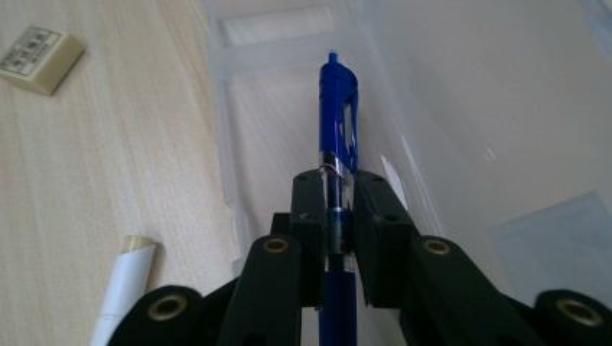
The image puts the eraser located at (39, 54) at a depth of 0.150 m.
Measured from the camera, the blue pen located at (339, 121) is 0.101 m away.
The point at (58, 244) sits 0.129 m from the camera.
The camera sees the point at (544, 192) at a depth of 0.140 m.
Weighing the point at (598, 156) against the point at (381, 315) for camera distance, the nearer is the point at (381, 315).
